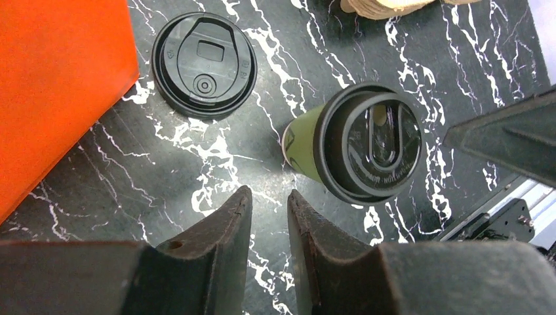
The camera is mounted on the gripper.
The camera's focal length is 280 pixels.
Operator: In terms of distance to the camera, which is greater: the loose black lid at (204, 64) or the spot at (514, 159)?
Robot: the loose black lid at (204, 64)
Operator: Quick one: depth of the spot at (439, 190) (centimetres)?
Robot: 37.0 centimetres
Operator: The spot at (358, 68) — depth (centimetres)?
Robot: 32.0 centimetres
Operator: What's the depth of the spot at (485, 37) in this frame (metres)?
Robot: 0.382 metres
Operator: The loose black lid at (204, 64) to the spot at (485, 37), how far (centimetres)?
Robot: 38.8 centimetres
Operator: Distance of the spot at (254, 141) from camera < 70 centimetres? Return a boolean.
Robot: true
